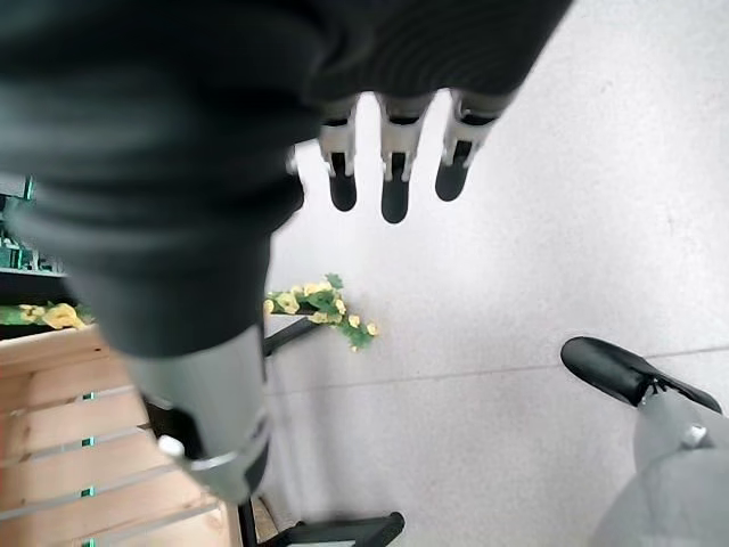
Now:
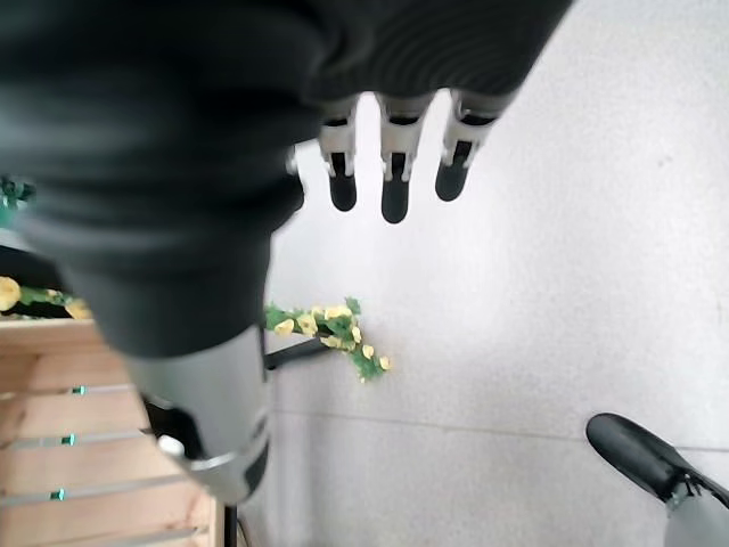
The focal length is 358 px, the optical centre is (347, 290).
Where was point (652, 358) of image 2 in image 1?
[613, 279]
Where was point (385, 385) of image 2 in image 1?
[375, 350]
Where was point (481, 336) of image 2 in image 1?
[456, 287]
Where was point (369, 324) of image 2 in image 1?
[352, 295]
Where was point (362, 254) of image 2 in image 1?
[335, 228]
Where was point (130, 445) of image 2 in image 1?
[136, 439]
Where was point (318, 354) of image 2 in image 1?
[309, 333]
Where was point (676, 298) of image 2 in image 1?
[629, 218]
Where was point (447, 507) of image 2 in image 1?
[446, 449]
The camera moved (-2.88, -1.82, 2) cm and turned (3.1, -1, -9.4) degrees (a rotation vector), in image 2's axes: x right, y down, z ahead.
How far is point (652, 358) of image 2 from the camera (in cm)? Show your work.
Same point in image 1: (613, 279)
Lens distortion: small
With the camera's turn undone = (613, 279) rotated by (-3.1, 1, 9.4) degrees = (620, 343)
Shift in x = 620 - 652 = -32 px
Pixels from centre = 620 - 347 = 273 px
Depth = (focal length * move right - pixels from centre * move ahead) / shift = (358 * (-2.88) - 273 * 2) / (-32) = (-1031.04 - 546) / (-32) = -1577.04 / (-32) = 49.3 cm
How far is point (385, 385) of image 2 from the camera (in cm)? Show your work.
Same point in image 1: (375, 350)
Lens distortion: small
With the camera's turn undone = (375, 350) rotated by (-3.1, 1, 9.4) degrees = (370, 374)
Shift in x = 370 - 385 = -15 px
Pixels from centre = 370 - 347 = 23 px
Depth = (focal length * move right - pixels from centre * move ahead) / shift = (358 * (-2.88) - 23 * 2) / (-15) = (-1031.04 - 46) / (-15) = -1077.04 / (-15) = 71.8 cm
